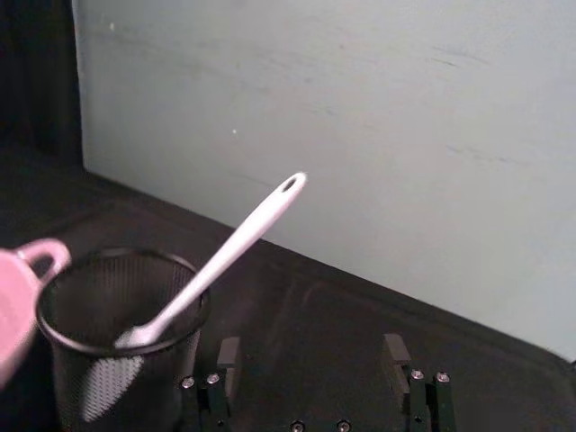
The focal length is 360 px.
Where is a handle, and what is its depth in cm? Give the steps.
Position in the image: (271, 209)
Opposite edges: (157, 328), (304, 174)
Size in pixels = √((304 - 157)² + (328 - 174)²) = 213 px
True size ≈ 12.5 cm
Depth = focal length × true size / size in pixels = 360 × 12.5 / 213 = 21.1 cm
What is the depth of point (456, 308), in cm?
76.1
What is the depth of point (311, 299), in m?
0.390
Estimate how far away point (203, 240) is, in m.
0.436
